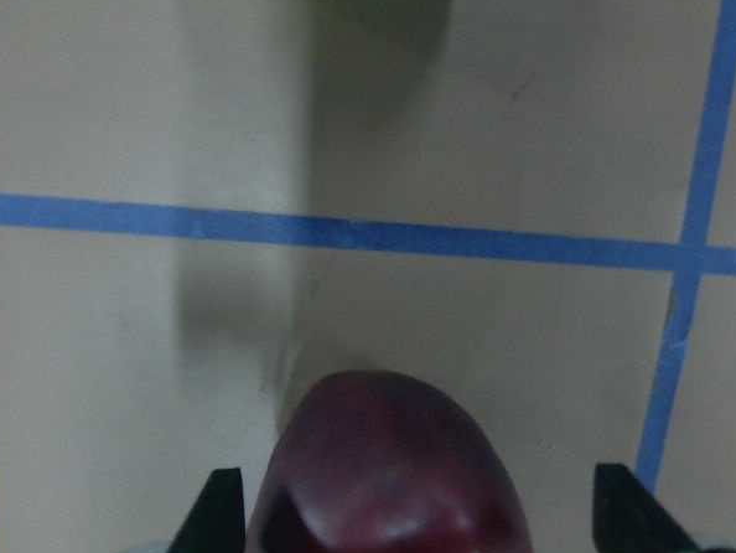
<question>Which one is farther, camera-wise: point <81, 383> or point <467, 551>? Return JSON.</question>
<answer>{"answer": "point <81, 383>"}</answer>
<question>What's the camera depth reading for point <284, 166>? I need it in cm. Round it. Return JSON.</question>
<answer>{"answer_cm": 18}</answer>
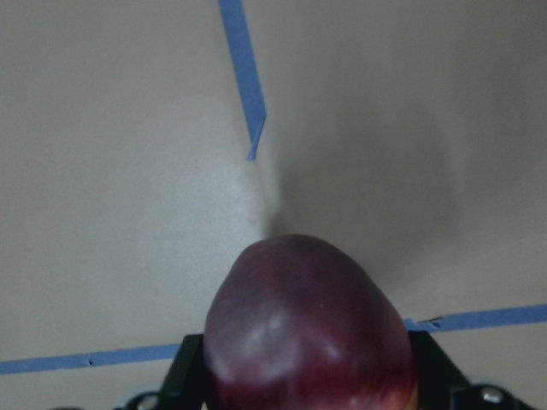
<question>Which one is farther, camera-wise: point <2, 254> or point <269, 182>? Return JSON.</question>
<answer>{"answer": "point <2, 254>"}</answer>
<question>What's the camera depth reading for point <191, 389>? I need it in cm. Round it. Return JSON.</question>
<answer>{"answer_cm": 12}</answer>
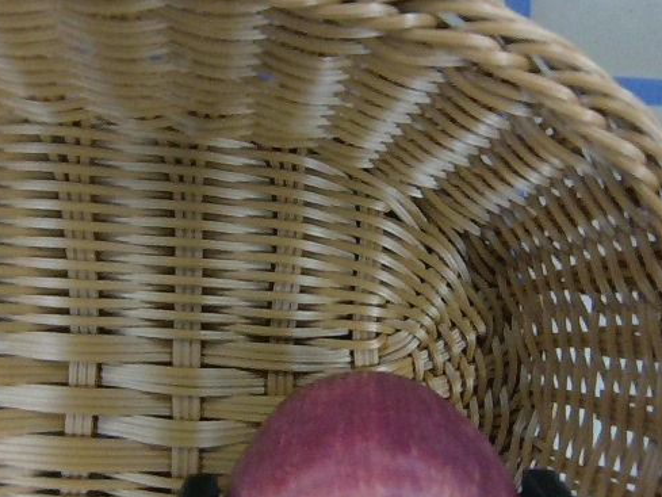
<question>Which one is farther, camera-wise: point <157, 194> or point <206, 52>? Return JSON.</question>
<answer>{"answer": "point <157, 194>"}</answer>
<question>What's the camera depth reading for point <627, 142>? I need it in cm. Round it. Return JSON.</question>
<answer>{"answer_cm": 16}</answer>
